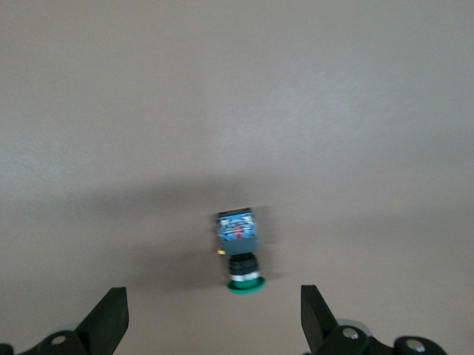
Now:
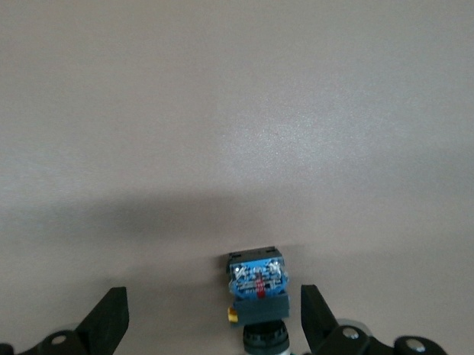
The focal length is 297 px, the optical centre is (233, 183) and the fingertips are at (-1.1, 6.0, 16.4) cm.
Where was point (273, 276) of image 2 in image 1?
[246, 225]
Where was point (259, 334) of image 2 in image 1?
[238, 261]
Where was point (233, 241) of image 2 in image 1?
[221, 204]
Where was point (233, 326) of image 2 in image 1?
[222, 257]
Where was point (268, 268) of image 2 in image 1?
[243, 219]
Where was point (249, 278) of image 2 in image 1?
[231, 226]
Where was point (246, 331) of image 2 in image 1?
[230, 261]
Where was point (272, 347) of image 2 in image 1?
[246, 269]
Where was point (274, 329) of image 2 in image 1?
[247, 258]
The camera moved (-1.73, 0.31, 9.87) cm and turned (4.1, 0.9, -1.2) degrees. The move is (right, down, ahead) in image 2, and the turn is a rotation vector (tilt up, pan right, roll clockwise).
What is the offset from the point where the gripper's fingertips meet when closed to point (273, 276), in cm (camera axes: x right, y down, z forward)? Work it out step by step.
Same point in image 1: (246, 225)
Lens distortion: small
Corrected for the turn = (246, 225) rotated by (-4.1, -0.9, 1.2) degrees = (240, 247)
Parallax in x = 240 − 273 = -33 px
Pixels from centre = 240 − 233 = 7 px
Depth = (focal length × move right − pixels from centre × move ahead) / parallax = (297 × (-1.73) − 7 × 9.87) / (-33) = (-513.81 − 69.09) / (-33) = -582.9 / (-33) = 17.7 cm
Right of the camera = (x − centre x) × depth / focal length = (273 − 233) × 17.7 / 297 = 2.4 cm
Down from the camera = (y − centre y) × depth / focal length = (276 − 183) × 17.7 / 297 = 5.5 cm
From the fingertips = (right, down, depth) − fingertips = (2.4, 5.5, 17.7) − (-1.1, 6.0, 16.4) = (3.5, -0.5, 1.3) cm
Between the fingers? maybe
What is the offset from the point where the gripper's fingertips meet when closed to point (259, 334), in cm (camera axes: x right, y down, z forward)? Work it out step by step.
Same point in image 1: (238, 261)
Lens distortion: small
Corrected for the turn = (238, 261) rotated by (-4.1, -0.9, 1.2) degrees = (231, 284)
Parallax in y = 284 − 334 = -50 px
Pixels from centre = 284 − 183 = 101 px
Depth = (focal length × move down − pixels from centre × move ahead) / parallax = (297 × 0.31 − 101 × 9.87) / (-50) = (92.07 − 996.87) / (-50) = -904.8 / (-50) = 18.1 cm
Right of the camera = (x − centre x) × depth / focal length = (259 − 233) × 18.1 / 297 = 1.6 cm
Down from the camera = (y − centre y) × depth / focal length = (334 − 183) × 18.1 / 297 = 9.2 cm
From the fingertips = (right, down, depth) − fingertips = (1.6, 9.2, 18.1) − (-1.1, 6.0, 16.4) = (2.7, 3.2, 1.7) cm
Between the fingers? no
